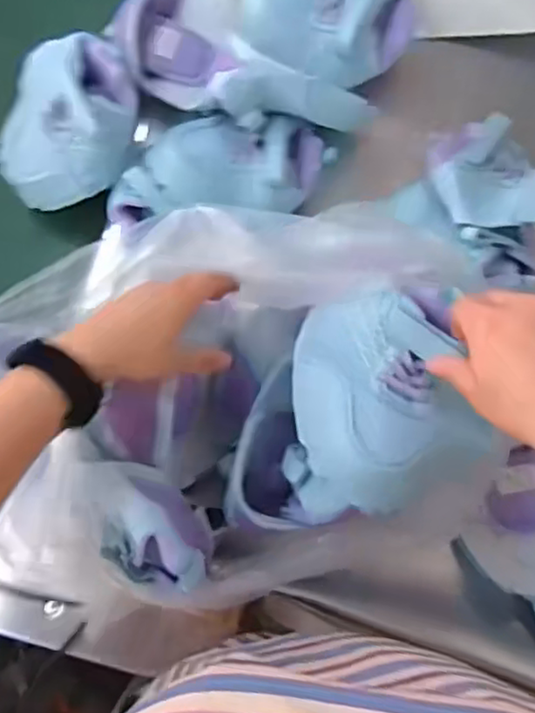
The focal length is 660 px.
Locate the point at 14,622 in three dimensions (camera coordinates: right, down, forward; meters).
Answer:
(-0.233, 0.245, 0.580)

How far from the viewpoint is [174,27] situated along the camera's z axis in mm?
712

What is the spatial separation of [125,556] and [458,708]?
263 millimetres

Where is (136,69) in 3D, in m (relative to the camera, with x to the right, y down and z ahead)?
(-0.131, -0.283, 0.672)

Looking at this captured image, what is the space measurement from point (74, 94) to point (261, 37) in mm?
205

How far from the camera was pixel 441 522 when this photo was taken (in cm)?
52.9

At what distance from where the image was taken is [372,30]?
0.678 m

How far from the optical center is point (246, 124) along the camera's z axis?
0.640 m

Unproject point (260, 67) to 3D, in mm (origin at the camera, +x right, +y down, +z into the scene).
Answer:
(-8, -253, 605)

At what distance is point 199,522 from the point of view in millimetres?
505

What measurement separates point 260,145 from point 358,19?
6.10 inches

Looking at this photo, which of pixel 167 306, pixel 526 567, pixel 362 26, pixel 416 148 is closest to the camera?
pixel 167 306

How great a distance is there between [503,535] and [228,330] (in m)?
0.318

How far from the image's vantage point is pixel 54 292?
0.615 meters

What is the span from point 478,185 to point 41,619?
568mm

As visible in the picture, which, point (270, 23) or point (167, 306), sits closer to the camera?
point (167, 306)

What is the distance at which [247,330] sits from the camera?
22.28 inches

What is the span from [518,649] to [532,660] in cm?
1.3

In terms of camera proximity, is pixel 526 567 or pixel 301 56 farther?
pixel 301 56

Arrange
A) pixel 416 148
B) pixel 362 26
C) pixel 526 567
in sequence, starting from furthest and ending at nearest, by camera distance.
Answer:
pixel 416 148
pixel 362 26
pixel 526 567

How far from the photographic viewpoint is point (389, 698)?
27.6cm

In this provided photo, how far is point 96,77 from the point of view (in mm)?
654
